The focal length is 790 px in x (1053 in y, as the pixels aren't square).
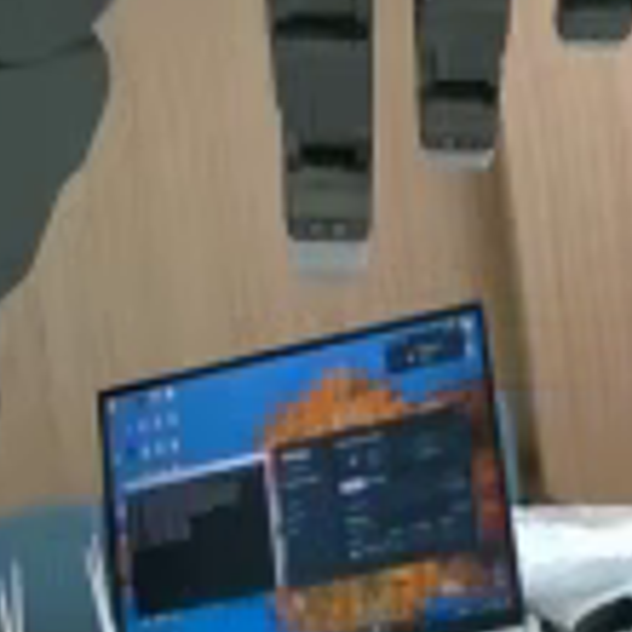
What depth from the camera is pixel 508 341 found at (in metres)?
2.69

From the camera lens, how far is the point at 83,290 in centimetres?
279.2

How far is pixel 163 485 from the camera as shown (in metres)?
1.11

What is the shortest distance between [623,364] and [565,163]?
529mm

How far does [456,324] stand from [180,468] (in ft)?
1.32

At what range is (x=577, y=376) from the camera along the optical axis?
2.47m

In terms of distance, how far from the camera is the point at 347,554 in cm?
104.9

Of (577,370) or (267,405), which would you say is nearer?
(267,405)

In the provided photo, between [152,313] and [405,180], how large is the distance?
3.053 feet

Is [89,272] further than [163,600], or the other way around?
[89,272]

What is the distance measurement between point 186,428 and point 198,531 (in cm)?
10.6

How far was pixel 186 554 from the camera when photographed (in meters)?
1.10

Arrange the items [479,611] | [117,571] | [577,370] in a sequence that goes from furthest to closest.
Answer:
1. [577,370]
2. [117,571]
3. [479,611]

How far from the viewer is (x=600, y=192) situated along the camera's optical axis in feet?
8.11

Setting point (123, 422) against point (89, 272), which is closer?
point (123, 422)

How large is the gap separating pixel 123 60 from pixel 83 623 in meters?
1.40

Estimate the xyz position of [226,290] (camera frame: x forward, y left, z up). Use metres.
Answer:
(2.771, 0.297, 0.068)

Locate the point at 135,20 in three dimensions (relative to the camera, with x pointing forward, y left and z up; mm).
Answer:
(2797, 612, 767)

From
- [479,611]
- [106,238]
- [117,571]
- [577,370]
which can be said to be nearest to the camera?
[479,611]

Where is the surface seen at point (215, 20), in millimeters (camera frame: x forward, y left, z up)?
(2784, 340, 772)

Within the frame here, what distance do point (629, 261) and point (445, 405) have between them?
167.5cm

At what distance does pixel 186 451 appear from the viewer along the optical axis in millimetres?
1108

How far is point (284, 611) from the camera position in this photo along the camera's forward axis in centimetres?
106.0
